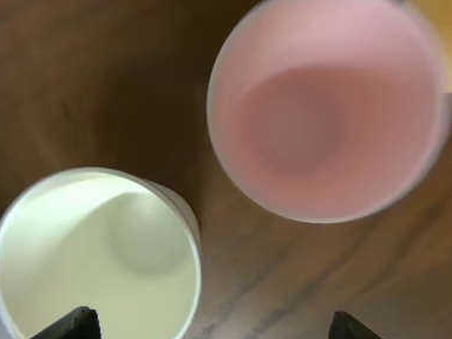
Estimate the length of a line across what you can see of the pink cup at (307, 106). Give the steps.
True size ≈ 7.6 cm
Edges: (208, 106), (450, 106)
Size in the image = 450 - 208 = 242 px
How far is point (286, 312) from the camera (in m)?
0.217
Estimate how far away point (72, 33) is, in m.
0.217
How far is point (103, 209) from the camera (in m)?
0.215
